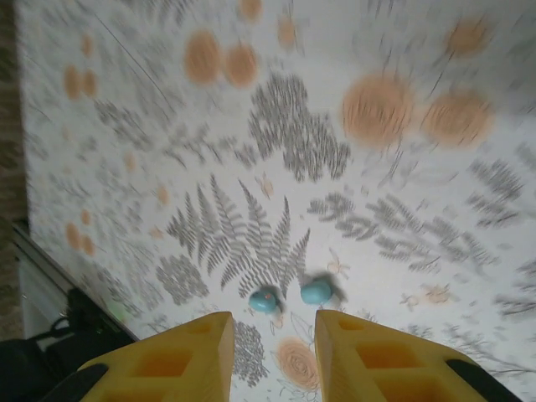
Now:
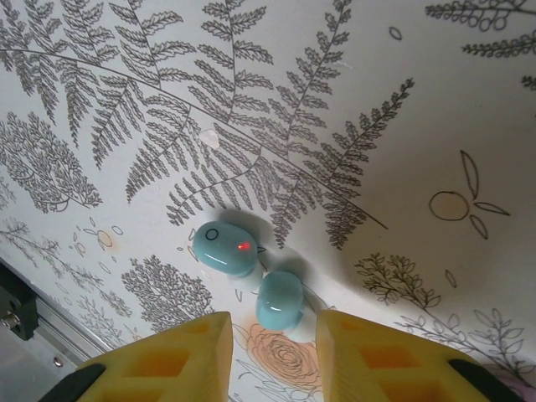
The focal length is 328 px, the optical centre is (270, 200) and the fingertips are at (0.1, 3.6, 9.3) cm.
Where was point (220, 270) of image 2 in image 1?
[260, 309]
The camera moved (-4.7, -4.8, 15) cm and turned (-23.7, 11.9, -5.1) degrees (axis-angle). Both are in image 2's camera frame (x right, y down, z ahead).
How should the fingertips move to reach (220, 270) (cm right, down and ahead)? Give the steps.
Match in image 1: (260, 309)
Lens distortion: small
With the camera's turn undone = (260, 309) rotated by (23.7, -11.9, 5.1) degrees = (188, 166)
Parallax in y = 166 - 270 = -104 px
Pixels from centre = 166 - 200 = -34 px
Depth = (focal length * move down - pixels from centre * move ahead) / parallax = (328 * (-4.8) - (-34) * 15) / (-104) = (-1574.4 - (-510)) / (-104) = -1064.4 / (-104) = 10.2 cm
Right of the camera = (x - centre x) * depth / focal length = (220 - 270) * 10.2 / 328 = -1.6 cm
Down from the camera = (y - centre y) * depth / focal length = (270 - 200) * 10.2 / 328 = 2.2 cm
From the fingertips = (right, down, depth) - fingertips = (-1.6, 2.2, 10.2) - (0.1, 3.6, 9.3) = (-1.7, -1.4, 0.9) cm
Is that point where the fingertips would close? maybe
